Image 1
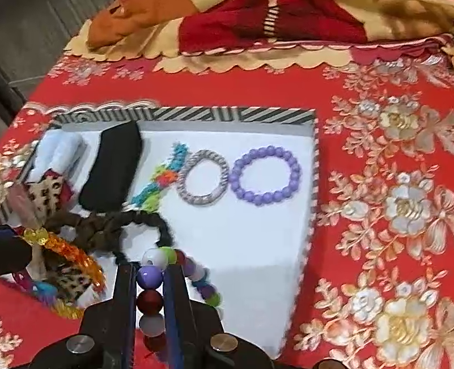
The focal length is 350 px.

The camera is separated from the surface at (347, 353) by 23.3 centimeters.
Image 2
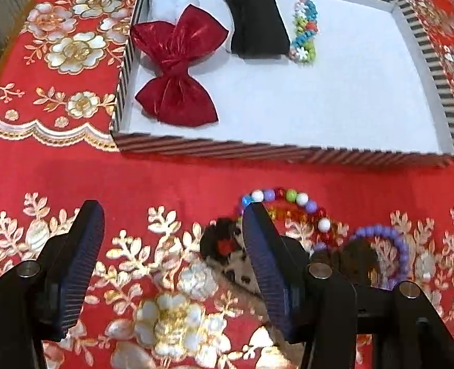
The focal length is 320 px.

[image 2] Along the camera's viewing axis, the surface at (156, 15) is 25.2 centimeters out.
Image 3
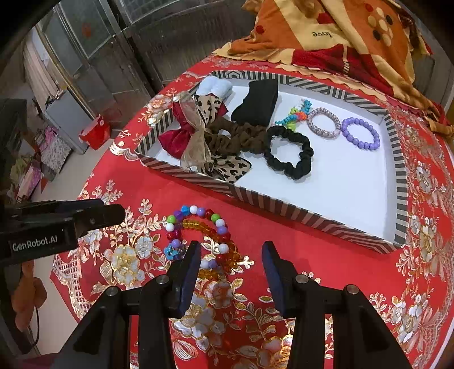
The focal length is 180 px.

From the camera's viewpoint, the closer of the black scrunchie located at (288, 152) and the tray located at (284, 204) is the tray.
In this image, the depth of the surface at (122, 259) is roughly 18.3 centimeters.
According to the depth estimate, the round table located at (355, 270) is 13.1 centimeters from the camera.
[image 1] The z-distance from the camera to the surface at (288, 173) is 33.6 centimeters.
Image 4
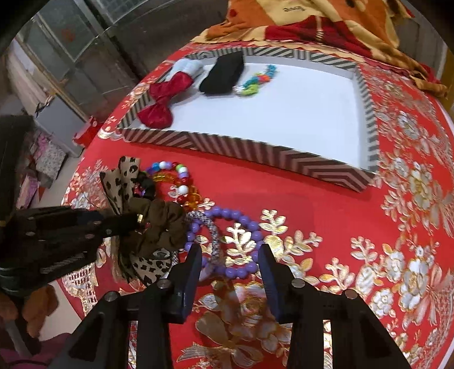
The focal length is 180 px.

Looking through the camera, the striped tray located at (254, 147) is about 15.3 centimeters away.
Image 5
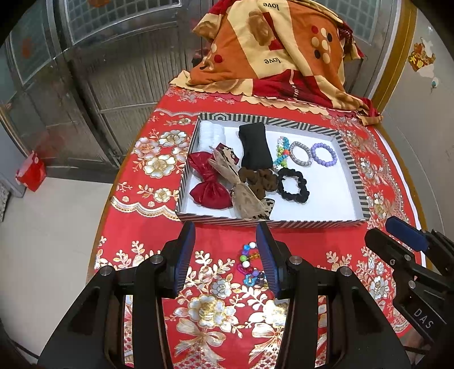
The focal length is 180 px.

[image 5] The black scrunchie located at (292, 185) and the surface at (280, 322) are 23.1 centimeters apart.
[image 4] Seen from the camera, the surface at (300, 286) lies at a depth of 6.7 centimeters.
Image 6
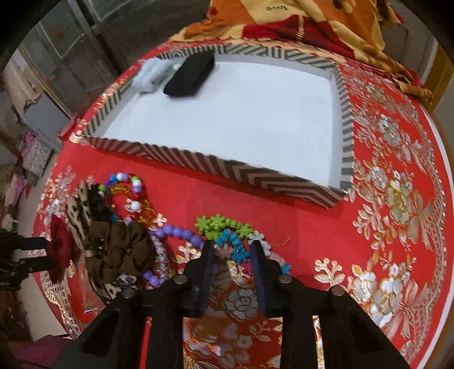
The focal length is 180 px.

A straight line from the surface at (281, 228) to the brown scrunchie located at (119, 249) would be 13.1 centimeters long.
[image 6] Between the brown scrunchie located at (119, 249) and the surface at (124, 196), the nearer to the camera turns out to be the brown scrunchie located at (119, 249).
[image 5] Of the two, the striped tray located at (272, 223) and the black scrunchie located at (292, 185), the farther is the black scrunchie.
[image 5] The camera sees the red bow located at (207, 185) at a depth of 27.1 centimeters.
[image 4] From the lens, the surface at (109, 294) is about 5.8 centimeters away.
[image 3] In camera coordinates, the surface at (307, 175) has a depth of 18.3 centimeters.
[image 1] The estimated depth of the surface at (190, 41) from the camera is 48.5 centimeters.
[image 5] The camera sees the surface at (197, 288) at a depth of 21.0 centimeters.
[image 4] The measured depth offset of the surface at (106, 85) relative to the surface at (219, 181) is 94.9 centimeters.
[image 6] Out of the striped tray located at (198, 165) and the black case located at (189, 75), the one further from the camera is the black case.
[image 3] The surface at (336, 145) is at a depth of 19.2 centimeters.
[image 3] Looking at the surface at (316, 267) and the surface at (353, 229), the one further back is the surface at (316, 267).
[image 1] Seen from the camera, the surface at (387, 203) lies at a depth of 29.9 centimeters.
